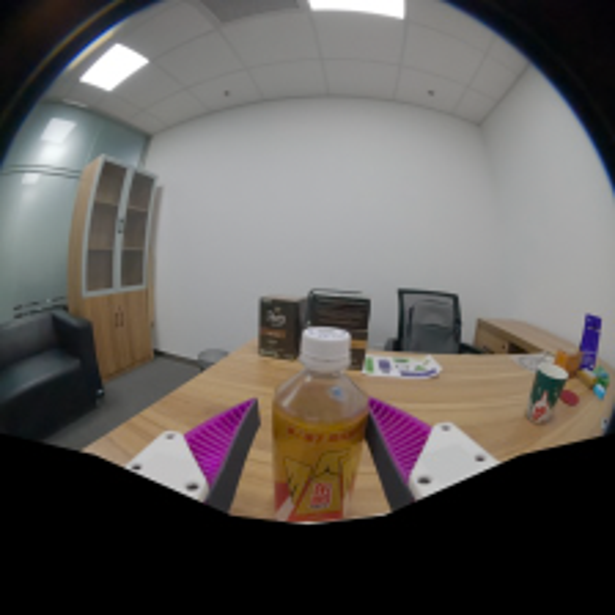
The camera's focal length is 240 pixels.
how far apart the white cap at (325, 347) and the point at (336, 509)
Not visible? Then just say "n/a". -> 0.127 meters
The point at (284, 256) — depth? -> 1.743 meters
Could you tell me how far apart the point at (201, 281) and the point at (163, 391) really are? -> 0.969 meters
